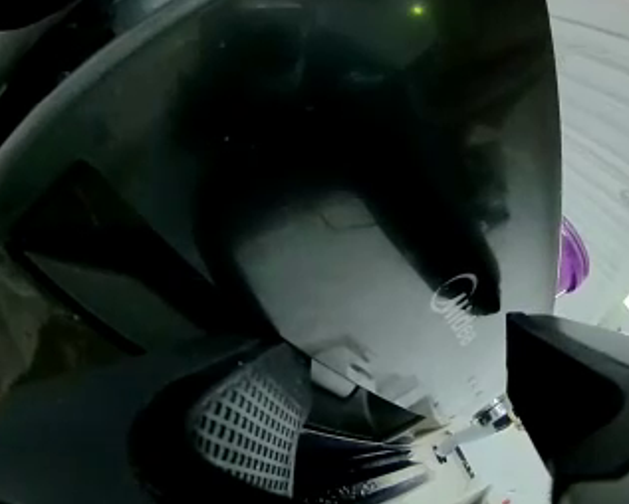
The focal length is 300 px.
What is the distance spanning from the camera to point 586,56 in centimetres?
118.0

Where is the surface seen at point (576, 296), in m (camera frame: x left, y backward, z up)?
(-3.506, -3.224, -0.851)

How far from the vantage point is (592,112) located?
4.688 feet

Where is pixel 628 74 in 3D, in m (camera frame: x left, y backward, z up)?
(-1.887, -0.953, 1.009)

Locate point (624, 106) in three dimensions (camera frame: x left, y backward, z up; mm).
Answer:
(-2008, -1122, 868)

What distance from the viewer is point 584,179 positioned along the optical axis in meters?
1.942

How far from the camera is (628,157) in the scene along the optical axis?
1328 mm

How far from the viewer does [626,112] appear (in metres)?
1.138

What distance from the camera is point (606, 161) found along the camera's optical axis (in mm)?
1570

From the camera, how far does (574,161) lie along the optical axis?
195.0 centimetres

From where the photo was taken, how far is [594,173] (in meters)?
1.778

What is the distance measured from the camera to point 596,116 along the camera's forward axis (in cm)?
141.2
